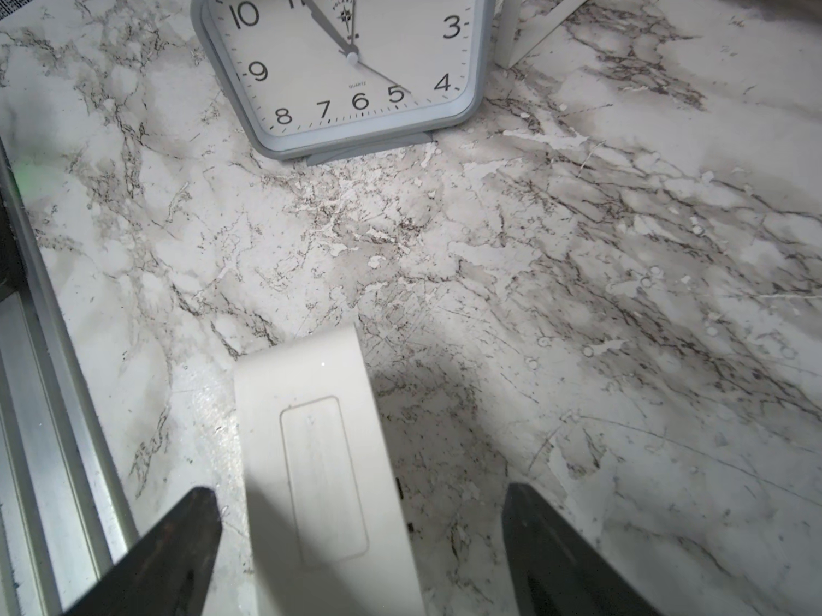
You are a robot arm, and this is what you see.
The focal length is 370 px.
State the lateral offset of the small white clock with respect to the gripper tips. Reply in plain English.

To line the gripper up with the small white clock, it needs to move 8 mm left.

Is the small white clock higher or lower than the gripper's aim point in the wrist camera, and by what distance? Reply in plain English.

The gripper's vertical error to the small white clock, expressed in its own frame, is 107 mm up.

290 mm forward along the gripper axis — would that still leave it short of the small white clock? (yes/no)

No.

